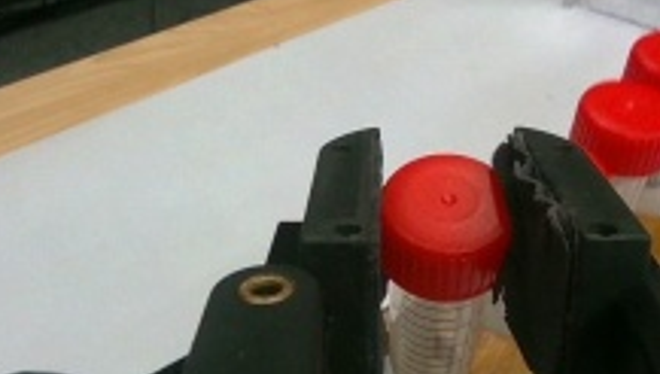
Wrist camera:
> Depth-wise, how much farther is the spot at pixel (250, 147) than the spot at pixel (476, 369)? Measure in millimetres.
approximately 197 millimetres
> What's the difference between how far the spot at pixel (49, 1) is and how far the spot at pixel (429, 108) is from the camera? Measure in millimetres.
approximately 1476 millimetres
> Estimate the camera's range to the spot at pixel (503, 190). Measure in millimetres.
approximately 95 millimetres
